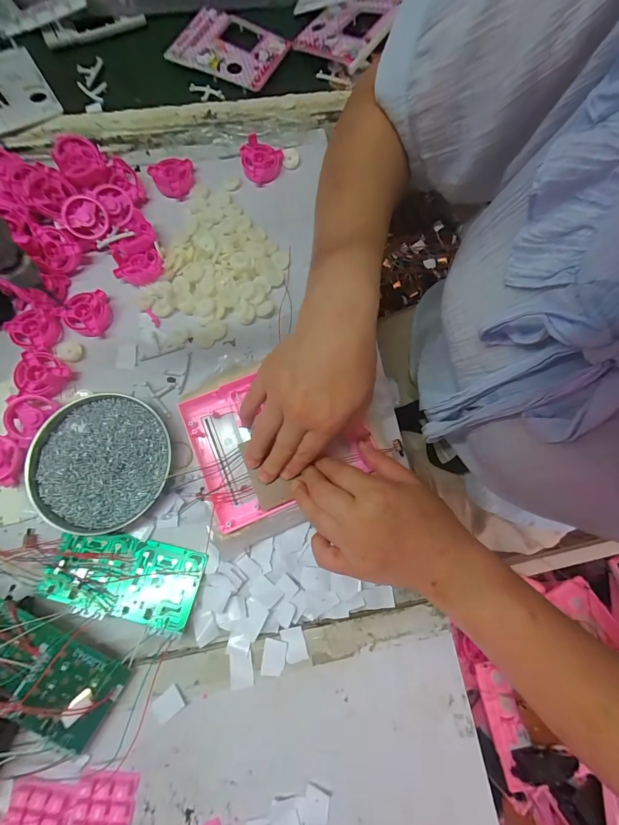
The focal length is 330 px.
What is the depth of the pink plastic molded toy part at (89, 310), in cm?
38.0
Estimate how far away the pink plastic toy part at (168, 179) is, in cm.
42.9
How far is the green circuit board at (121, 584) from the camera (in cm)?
31.9
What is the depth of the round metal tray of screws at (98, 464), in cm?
33.9
